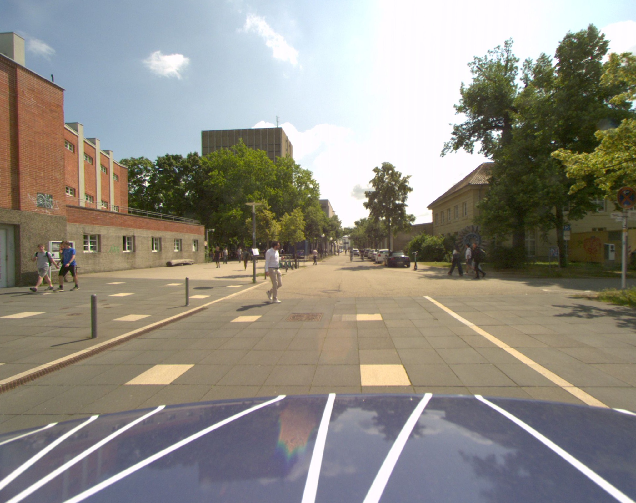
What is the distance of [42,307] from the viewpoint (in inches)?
345

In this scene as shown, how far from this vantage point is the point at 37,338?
5958 millimetres

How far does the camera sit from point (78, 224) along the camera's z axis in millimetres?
17742

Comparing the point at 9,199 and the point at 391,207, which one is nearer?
the point at 9,199

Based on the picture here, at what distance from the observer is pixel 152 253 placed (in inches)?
943

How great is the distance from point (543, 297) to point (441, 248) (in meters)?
21.1

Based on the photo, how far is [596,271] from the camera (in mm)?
17126

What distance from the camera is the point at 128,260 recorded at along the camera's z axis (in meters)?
21.4

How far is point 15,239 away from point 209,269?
12.4m

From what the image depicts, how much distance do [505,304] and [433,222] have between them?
3708 cm

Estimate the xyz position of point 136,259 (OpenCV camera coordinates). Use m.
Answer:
(-13.54, 0.63, 22.22)

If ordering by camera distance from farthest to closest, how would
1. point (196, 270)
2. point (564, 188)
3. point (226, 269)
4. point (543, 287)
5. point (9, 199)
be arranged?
point (226, 269) → point (196, 270) → point (564, 188) → point (9, 199) → point (543, 287)

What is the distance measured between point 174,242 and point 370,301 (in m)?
23.4

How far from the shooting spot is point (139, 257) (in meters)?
22.5

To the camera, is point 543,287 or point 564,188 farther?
point 564,188

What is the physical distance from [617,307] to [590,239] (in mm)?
21234

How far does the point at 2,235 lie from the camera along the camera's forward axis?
39.0ft

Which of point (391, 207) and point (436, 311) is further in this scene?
point (391, 207)

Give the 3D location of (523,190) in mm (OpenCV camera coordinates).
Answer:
(12181, -3602, 16185)

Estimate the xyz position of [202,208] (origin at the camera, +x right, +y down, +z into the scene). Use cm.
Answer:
(-1814, -673, 4611)

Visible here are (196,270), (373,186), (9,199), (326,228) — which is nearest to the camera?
(9,199)

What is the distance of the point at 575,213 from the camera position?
1531 cm

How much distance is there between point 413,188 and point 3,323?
25537 millimetres
